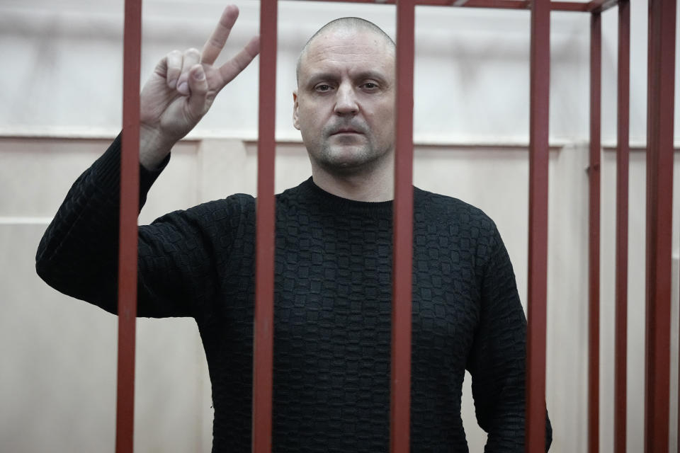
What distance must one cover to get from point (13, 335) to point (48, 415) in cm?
23

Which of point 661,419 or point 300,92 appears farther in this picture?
point 300,92

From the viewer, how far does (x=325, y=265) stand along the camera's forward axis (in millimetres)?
1039

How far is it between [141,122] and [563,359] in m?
1.54

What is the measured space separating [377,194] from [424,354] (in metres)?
0.29

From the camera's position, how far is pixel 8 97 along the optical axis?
1.68m

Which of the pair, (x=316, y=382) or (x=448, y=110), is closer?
(x=316, y=382)

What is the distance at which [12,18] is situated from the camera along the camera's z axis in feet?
5.46

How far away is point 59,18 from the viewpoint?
168 cm

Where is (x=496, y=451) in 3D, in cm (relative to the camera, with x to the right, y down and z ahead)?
(24, 35, 103)

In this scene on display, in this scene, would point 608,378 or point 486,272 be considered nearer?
point 486,272

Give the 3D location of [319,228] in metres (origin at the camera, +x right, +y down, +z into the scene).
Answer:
(-0.03, 0.00, 1.08)

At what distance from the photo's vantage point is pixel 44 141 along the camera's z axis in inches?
66.7

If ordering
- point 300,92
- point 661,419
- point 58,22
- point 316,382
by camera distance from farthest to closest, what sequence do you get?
point 58,22
point 300,92
point 316,382
point 661,419

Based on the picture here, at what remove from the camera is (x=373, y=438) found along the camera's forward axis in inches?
38.3

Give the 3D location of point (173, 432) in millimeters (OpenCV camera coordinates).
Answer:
(-442, 548, 1751)

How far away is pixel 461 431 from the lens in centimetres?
105

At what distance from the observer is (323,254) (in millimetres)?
1051

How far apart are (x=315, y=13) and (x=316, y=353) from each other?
1.07 metres

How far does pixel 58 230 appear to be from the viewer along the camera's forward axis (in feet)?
2.45

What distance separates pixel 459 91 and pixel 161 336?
1.05m

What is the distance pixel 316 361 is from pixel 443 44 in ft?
3.73

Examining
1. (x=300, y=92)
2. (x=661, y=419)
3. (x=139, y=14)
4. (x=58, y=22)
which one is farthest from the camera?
(x=58, y=22)
